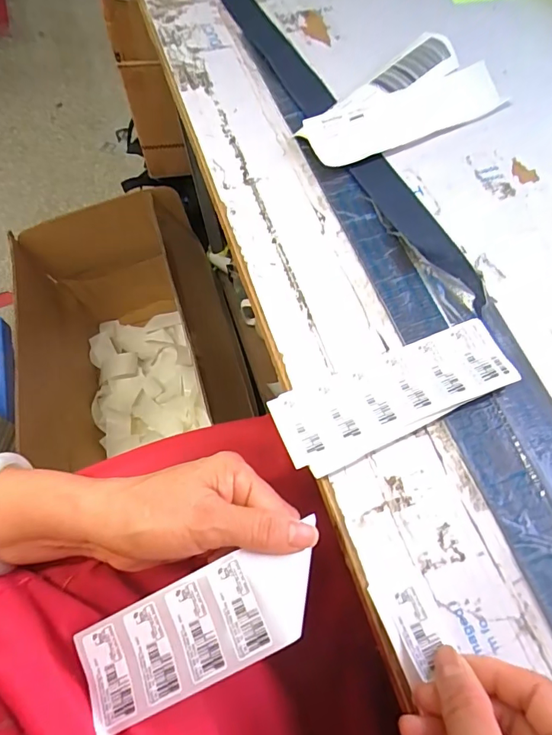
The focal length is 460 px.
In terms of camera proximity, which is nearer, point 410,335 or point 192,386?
point 410,335

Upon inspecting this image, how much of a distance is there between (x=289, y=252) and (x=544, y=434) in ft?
0.763

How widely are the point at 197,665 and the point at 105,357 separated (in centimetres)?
96.7

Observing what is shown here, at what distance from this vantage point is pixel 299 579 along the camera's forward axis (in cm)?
24.9

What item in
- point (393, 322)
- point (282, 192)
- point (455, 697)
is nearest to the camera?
point (455, 697)

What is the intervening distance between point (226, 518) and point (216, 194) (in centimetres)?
29.7

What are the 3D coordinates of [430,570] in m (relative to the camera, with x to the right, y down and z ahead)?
(0.092, 0.121, 0.276)

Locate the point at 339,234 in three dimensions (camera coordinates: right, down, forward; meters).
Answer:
(0.053, -0.113, 0.392)

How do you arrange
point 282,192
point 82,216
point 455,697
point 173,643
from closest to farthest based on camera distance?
point 455,697, point 173,643, point 282,192, point 82,216

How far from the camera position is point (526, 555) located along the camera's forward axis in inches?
10.85

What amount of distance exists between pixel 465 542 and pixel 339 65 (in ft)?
1.750

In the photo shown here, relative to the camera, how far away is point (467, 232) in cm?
38.6

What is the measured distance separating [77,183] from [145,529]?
139.4cm

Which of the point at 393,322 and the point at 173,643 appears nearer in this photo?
the point at 173,643

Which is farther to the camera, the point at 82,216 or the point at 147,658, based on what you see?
the point at 82,216

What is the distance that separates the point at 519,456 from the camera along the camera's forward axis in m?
0.301

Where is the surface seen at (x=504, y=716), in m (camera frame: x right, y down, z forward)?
(0.111, 0.170, 0.225)

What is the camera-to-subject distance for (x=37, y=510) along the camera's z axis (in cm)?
25.2

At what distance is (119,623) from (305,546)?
0.108 metres

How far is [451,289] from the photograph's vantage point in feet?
1.173

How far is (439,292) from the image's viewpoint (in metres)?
0.358

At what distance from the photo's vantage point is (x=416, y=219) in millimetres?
393

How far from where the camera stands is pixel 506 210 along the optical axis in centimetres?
39.6
